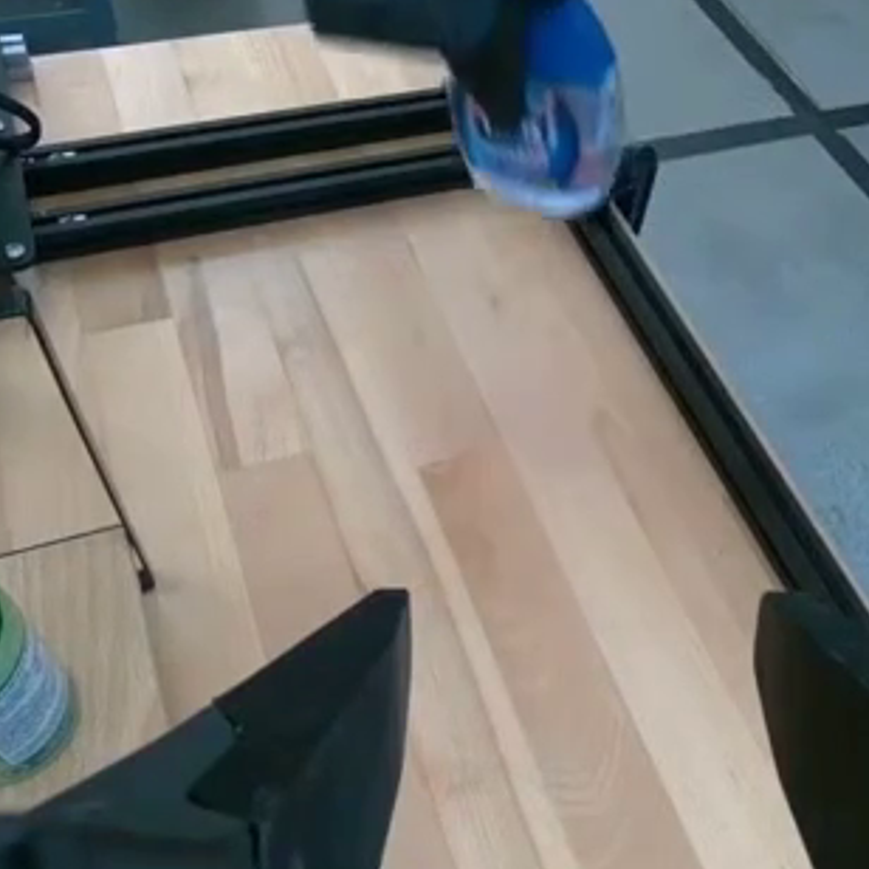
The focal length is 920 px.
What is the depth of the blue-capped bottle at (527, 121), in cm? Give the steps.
Actual size ≈ 7.4 cm
Edge pixels: (461, 149), (619, 83)
Size in the image = √((619 - 461)² + (149 - 83)²) = 171 px
Distance from the camera = focal length × actual size / size in the image = 920 × 7.4 / 171 = 39.8 cm
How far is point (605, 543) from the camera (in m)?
0.45
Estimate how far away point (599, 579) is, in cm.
43.3
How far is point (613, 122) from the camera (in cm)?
37.0
